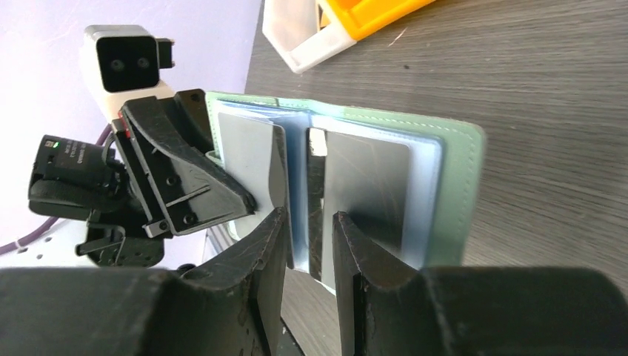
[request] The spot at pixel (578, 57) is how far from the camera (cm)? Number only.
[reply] 18.1
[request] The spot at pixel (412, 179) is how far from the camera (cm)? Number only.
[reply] 11.8
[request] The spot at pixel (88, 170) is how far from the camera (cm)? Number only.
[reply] 26.7
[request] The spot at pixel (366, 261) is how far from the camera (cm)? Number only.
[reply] 8.4
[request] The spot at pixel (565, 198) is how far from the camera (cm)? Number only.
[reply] 18.1
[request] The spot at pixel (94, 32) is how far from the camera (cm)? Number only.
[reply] 21.1
